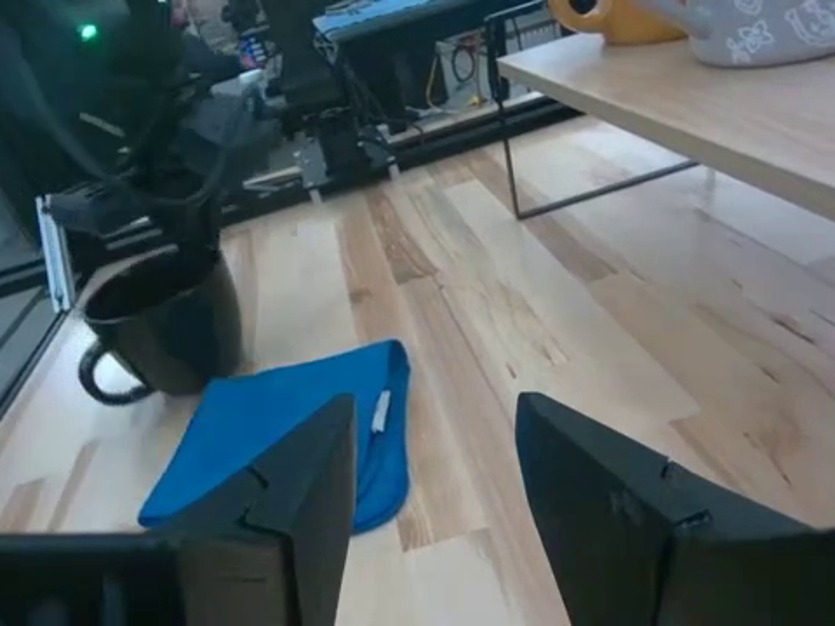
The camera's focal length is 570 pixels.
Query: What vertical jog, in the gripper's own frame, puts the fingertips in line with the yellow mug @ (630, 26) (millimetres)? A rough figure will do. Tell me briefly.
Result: Looks like 106 millimetres up.
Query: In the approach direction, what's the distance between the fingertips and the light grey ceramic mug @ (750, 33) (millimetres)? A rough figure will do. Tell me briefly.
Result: Around 214 millimetres to go.
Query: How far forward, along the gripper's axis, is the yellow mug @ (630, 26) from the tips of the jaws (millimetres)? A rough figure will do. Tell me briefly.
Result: About 331 millimetres.
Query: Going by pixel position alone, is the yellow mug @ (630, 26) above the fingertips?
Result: Yes.
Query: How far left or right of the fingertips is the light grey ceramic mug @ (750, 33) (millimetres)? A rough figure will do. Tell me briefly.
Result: 173 millimetres to the right or so.
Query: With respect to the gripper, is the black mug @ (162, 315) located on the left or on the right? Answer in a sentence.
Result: I'd say left.
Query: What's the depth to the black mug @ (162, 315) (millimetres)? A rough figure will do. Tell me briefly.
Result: Roughly 393 millimetres.
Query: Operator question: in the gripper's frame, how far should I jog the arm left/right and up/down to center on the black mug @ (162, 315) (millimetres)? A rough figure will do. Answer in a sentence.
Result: In the gripper's own frame, pointing the fingers straight at the black mug @ (162, 315) calls for a shift of 164 millimetres to the left and 83 millimetres down.
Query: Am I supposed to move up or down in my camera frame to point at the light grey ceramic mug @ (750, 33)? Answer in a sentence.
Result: Shift up, then it points at the light grey ceramic mug @ (750, 33).
